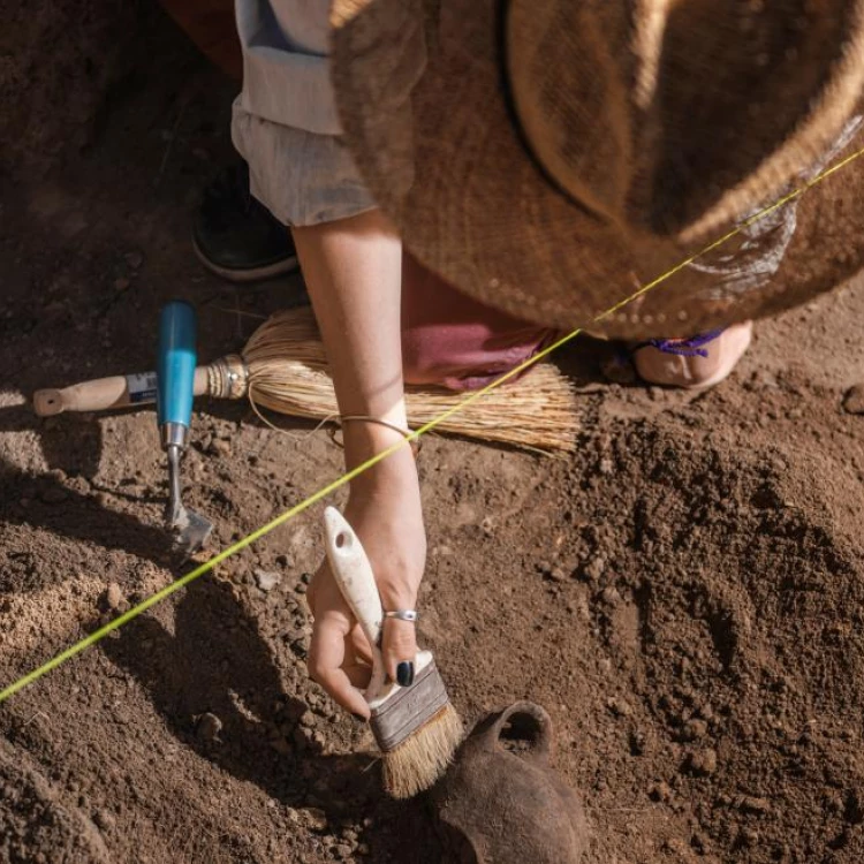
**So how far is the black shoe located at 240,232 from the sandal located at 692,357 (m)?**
Roughly 0.38m.

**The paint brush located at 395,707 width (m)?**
About 0.05m across.

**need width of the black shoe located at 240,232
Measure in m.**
Approximately 0.09m.

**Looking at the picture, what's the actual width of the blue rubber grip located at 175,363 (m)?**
0.03m

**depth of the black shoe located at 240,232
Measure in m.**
Close to 1.35m.

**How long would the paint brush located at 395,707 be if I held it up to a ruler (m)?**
It's 0.19m long.

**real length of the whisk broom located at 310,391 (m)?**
close to 0.42m

